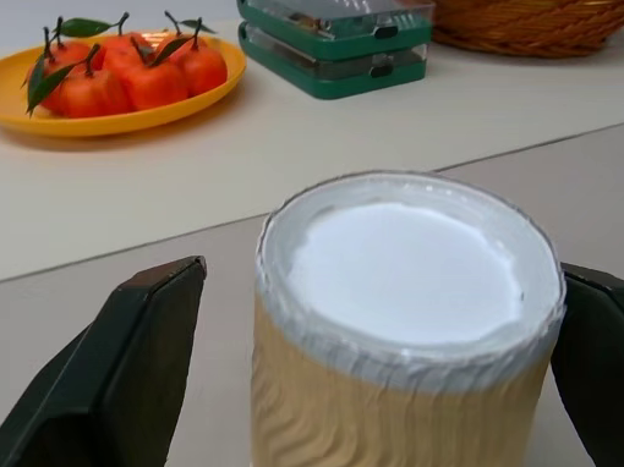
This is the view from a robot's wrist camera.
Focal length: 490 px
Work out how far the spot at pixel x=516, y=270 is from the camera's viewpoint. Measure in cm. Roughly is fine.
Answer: 8 centimeters
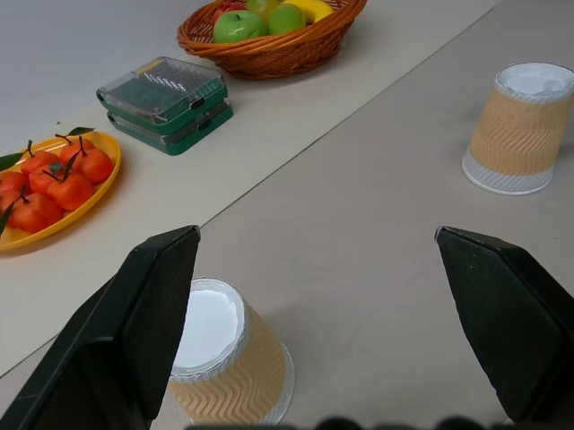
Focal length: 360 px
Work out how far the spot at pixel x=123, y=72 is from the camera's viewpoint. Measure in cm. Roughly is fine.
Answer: 59 centimeters
